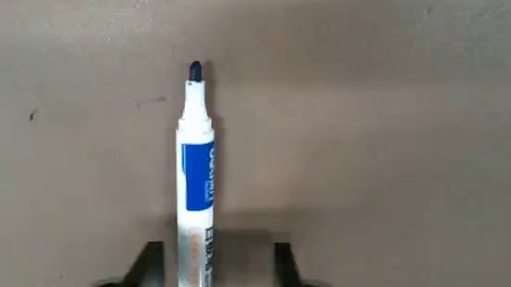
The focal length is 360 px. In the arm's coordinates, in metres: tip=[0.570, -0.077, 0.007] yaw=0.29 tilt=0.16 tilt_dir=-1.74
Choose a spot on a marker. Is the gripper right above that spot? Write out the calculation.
Marker: pixel (197, 213)
Where the gripper would land: (222, 248)
Error right in the image ≈ -0.007 m
Error up in the image ≈ 0.026 m
Image right, in the arm's axes = (cos(yaw), sin(yaw)) = (cos(0.29), sin(0.29)) = (0.958, 0.286)
Image up, in the arm's axes = (-sin(yaw), cos(yaw)) = (-0.286, 0.958)
Move = error right * image right + error up * image up = -0.007 * (0.958, 0.286) + 0.026 * (-0.286, 0.958) = (-0.014, 0.023) m
New position = tip + move = (0.570, -0.077) + (-0.014, 0.023) = (0.556, -0.054) m
Length of the move = sqrt((-0.014)^2 + 0.023^2) = 0.027 m
Lined up (within 0.02 m)? 0.027 >= 0.02, so no
